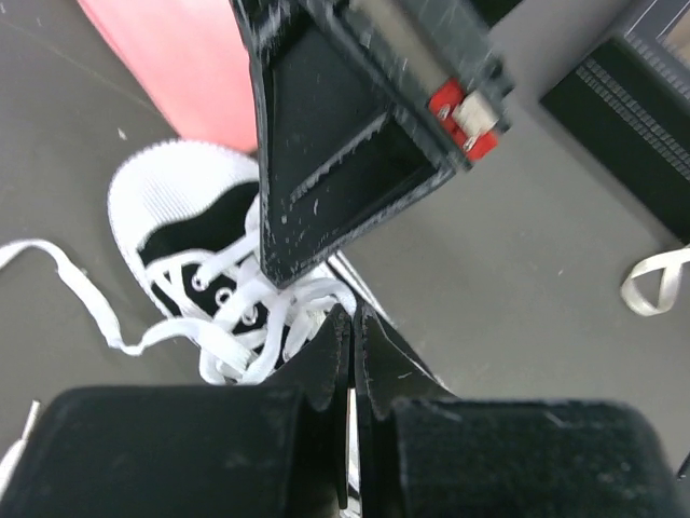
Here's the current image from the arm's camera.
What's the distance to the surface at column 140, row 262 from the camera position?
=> 203 mm
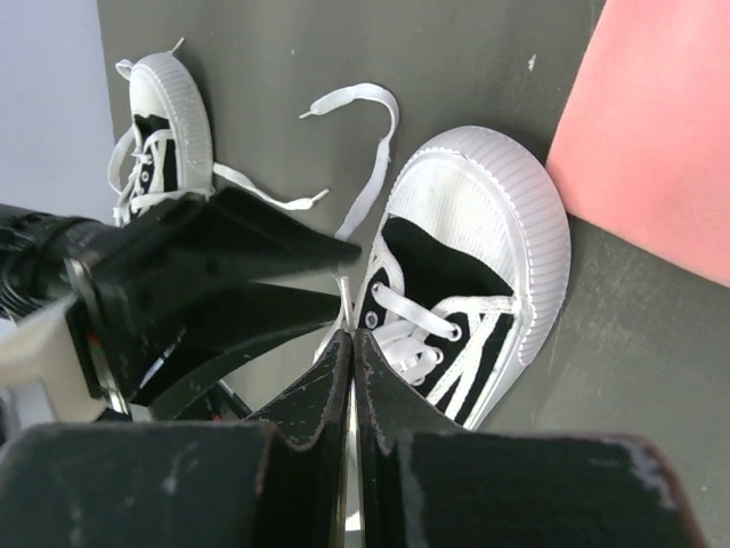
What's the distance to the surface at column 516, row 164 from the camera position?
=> 185 mm
